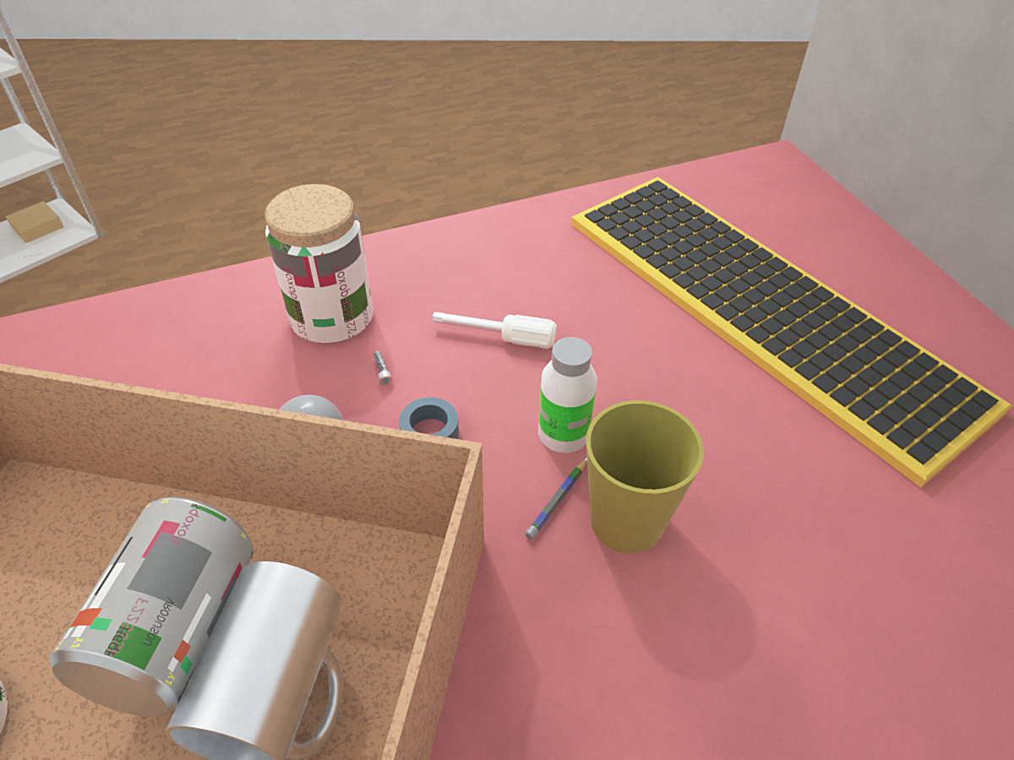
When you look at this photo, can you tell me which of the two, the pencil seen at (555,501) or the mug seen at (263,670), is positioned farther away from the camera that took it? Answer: It's the pencil.
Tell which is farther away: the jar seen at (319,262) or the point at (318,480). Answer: The jar seen at (319,262) is deeper.
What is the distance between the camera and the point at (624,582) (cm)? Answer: Somewhere near 57.6 centimeters.
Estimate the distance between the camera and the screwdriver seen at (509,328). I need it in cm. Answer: 72.2 centimeters from the camera.
